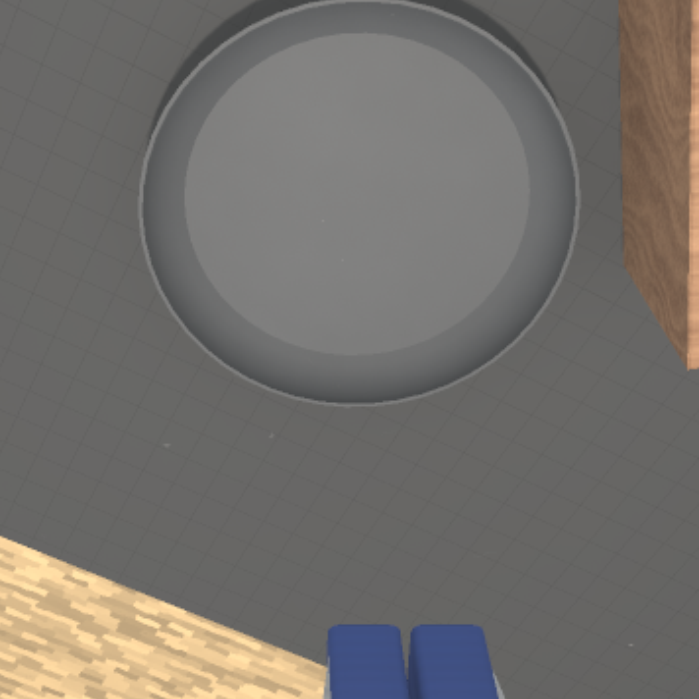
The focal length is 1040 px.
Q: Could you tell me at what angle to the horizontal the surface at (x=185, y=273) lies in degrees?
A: ~35 degrees
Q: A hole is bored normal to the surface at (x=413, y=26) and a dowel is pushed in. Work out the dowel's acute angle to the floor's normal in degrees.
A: ~34 degrees
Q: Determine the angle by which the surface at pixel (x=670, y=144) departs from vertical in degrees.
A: ~0 degrees
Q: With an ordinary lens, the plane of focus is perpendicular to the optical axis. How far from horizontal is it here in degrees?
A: ~30 degrees
